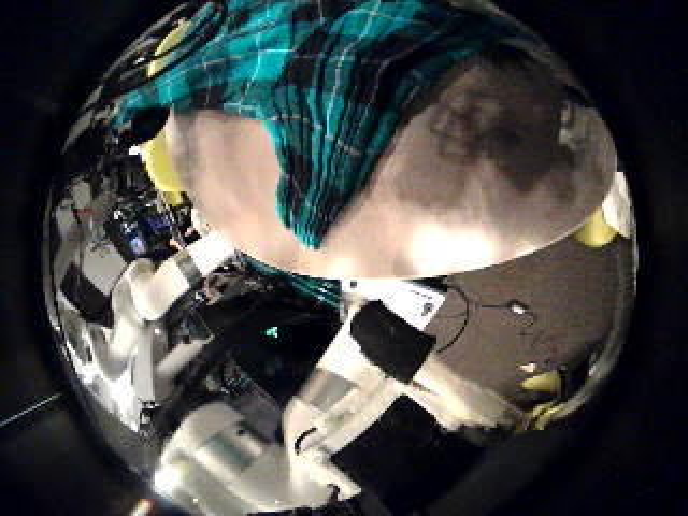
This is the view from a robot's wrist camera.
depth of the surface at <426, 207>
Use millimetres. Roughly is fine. 81 mm.
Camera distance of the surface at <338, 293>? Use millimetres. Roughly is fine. 290 mm.
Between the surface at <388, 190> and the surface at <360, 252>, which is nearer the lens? The surface at <388, 190>.
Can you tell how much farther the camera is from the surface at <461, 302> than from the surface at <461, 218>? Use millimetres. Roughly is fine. 817 mm.
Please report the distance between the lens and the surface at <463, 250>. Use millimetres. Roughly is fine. 80 mm.
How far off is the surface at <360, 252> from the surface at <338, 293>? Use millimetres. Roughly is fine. 183 mm.
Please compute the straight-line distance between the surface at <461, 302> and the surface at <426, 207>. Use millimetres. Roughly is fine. 1163 mm.
